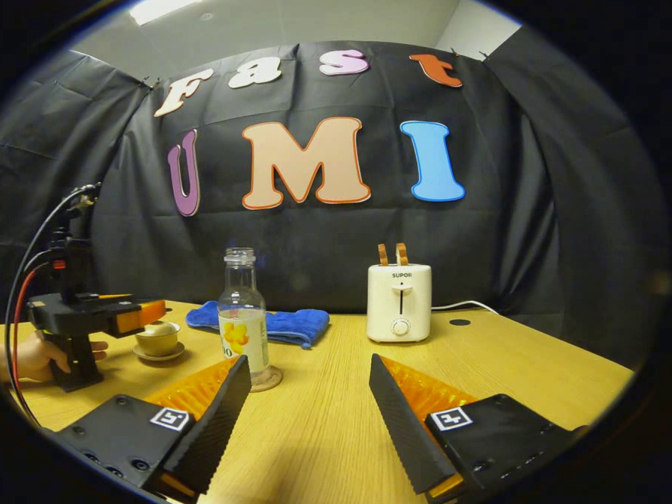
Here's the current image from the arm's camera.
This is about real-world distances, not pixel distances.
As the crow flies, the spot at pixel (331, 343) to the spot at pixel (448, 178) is 0.57 m.
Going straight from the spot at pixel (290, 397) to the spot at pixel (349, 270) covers 0.44 m.
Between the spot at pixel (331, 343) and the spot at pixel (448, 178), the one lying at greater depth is the spot at pixel (448, 178).
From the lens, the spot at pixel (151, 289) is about 0.63 m away.
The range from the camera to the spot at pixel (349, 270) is 0.61 m.
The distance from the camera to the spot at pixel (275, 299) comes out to 0.64 m.
